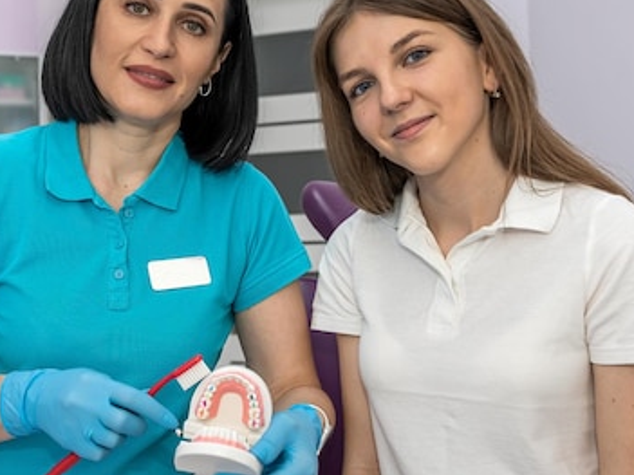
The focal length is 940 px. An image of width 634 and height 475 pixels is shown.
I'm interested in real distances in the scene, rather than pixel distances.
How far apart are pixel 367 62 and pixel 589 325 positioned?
1.37ft

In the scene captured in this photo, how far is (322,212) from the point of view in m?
1.47

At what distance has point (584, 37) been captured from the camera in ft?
9.95

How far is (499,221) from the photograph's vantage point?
117 centimetres

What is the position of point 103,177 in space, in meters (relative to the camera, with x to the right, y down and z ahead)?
(-0.31, -0.09, 1.36)

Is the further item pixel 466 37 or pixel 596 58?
pixel 596 58

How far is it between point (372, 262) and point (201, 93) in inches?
16.1

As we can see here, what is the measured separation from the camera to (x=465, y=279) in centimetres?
119

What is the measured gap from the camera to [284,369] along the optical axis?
135 centimetres

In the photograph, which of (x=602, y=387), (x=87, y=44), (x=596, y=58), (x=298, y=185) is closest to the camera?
(x=602, y=387)

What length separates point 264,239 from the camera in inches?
54.8

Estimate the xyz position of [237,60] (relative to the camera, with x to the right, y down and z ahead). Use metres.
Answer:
(-0.12, -0.28, 1.46)

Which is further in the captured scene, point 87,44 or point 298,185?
point 298,185

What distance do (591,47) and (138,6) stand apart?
2045 mm

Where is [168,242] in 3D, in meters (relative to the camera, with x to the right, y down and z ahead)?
(-0.21, 0.01, 1.32)

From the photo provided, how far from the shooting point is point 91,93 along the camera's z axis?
4.38 feet

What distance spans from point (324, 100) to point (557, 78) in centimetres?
204

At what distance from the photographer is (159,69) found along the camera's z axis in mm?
1293

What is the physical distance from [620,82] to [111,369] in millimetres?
2120

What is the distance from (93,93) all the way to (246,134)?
24 cm

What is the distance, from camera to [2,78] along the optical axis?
386 centimetres

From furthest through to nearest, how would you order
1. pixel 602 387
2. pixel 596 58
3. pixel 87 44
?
pixel 596 58 > pixel 87 44 > pixel 602 387

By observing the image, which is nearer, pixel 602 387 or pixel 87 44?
pixel 602 387
